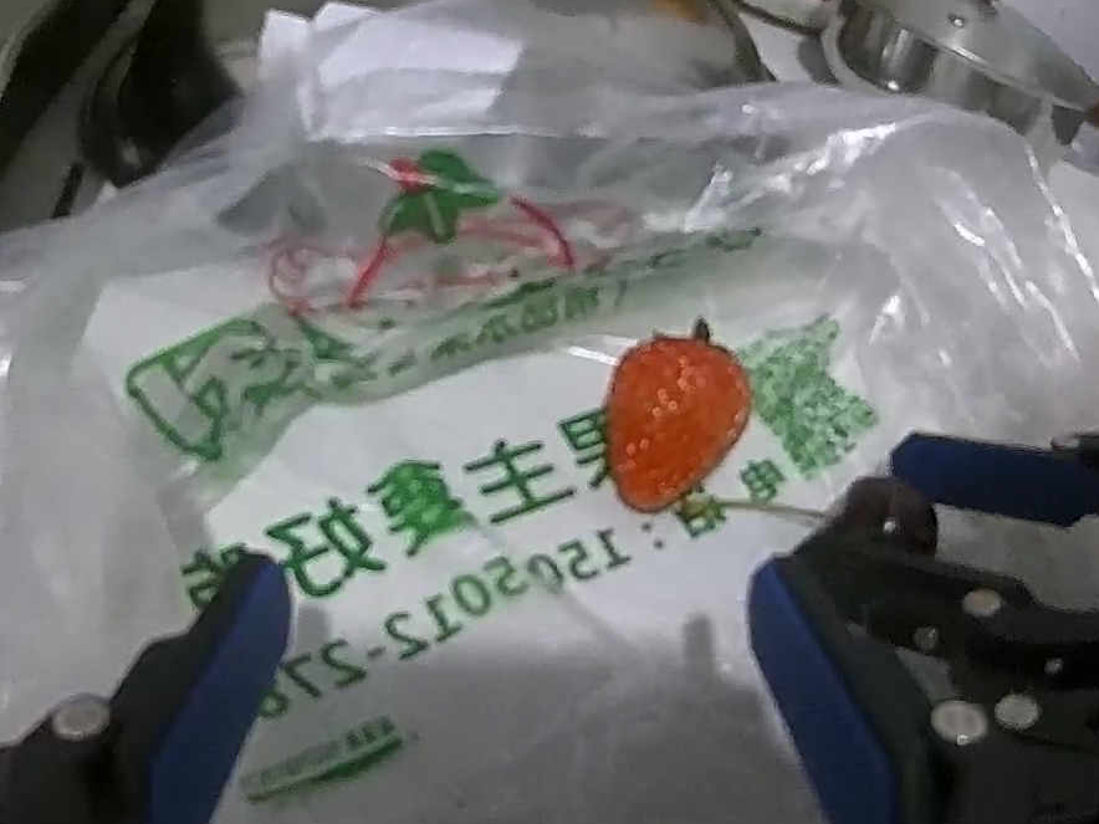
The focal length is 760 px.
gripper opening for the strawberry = 40 mm
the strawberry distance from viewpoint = 172 mm
